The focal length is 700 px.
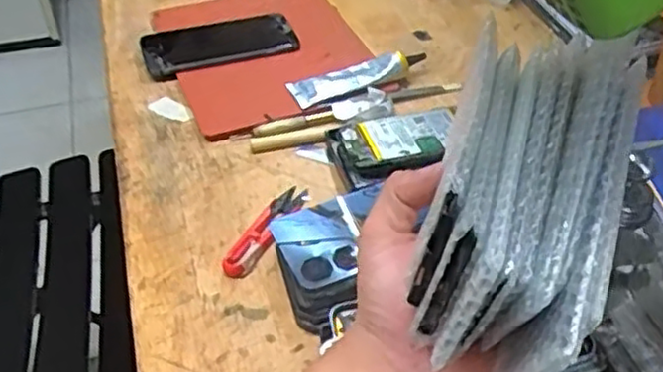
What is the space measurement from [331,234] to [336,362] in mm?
159

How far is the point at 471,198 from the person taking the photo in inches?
11.72

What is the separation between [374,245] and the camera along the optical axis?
36.7cm

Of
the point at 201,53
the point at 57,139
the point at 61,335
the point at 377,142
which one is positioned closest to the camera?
the point at 377,142

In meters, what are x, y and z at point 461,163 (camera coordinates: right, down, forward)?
(0.057, -0.010, 0.307)

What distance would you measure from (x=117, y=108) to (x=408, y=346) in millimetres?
414

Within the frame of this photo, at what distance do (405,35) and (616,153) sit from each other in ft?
1.51

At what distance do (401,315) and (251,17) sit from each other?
0.51m

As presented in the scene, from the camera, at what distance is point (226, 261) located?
1.714ft

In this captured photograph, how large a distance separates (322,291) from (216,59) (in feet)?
1.06

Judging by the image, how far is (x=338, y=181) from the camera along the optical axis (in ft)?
1.93

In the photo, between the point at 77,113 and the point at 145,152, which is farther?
the point at 77,113

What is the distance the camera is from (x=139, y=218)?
22.41 inches

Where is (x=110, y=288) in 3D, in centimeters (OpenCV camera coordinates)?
(-32.1, 14.9, 106.9)

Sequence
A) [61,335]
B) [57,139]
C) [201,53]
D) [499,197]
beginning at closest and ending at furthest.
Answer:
[499,197] < [201,53] < [61,335] < [57,139]

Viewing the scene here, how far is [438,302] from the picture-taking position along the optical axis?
321 mm

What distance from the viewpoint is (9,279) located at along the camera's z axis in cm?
100.3

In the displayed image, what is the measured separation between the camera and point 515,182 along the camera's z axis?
1.027 feet

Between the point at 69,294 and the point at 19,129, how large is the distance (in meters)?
0.72

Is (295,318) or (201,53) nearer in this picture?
(295,318)

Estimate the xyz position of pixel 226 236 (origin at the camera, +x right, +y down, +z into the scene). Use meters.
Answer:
(-0.079, 0.039, 0.547)

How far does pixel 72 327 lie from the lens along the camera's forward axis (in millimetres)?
1103

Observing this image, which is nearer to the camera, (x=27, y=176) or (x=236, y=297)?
(x=236, y=297)
